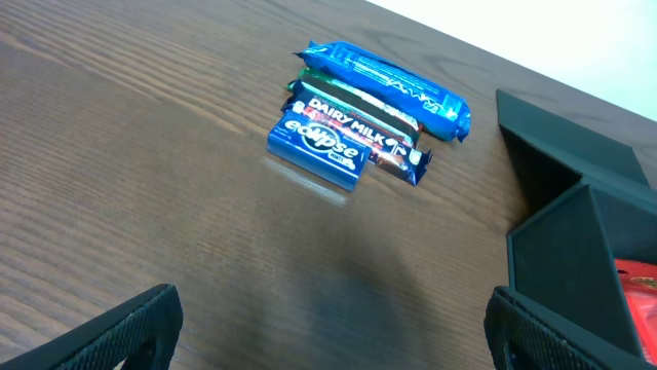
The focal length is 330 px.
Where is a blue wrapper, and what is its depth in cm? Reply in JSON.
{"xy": [306, 143], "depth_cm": 26.2}
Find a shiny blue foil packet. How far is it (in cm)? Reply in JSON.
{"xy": [404, 90], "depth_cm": 31.6}
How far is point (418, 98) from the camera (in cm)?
31.6
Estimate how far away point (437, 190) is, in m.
0.301
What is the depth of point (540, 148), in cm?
29.6
